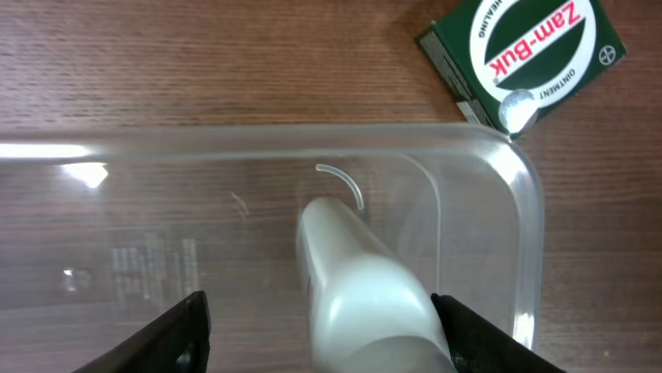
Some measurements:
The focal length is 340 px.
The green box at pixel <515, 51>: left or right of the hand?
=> right
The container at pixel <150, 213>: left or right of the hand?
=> left
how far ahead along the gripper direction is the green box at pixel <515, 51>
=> about 0.079 metres
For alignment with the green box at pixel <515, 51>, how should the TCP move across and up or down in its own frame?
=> 0.079 metres to the right, then 0.064 metres up
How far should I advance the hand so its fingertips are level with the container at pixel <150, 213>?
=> about 0.066 metres
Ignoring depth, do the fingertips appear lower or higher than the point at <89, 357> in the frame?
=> higher
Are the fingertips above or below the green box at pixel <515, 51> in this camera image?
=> below
